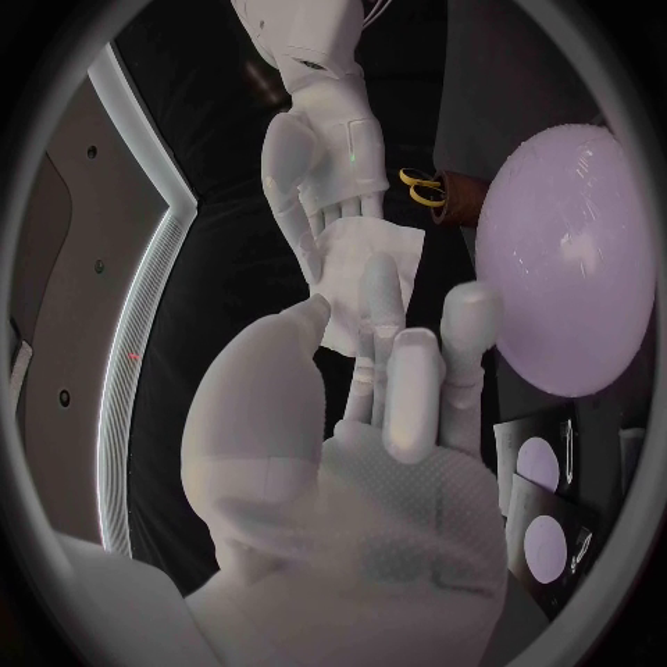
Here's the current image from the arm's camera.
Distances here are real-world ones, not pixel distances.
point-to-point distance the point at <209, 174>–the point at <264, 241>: 27.7 inches
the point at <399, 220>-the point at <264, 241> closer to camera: The point at <399, 220>
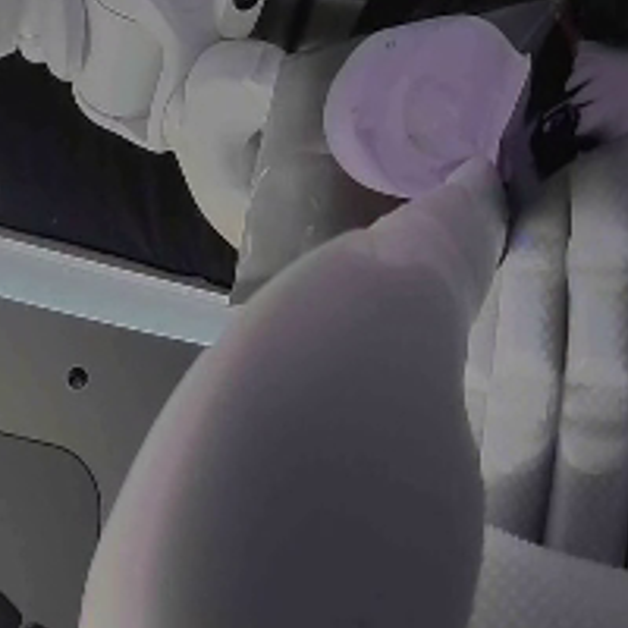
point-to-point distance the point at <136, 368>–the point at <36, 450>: 16.8 inches
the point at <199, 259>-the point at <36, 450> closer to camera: The point at <36, 450>
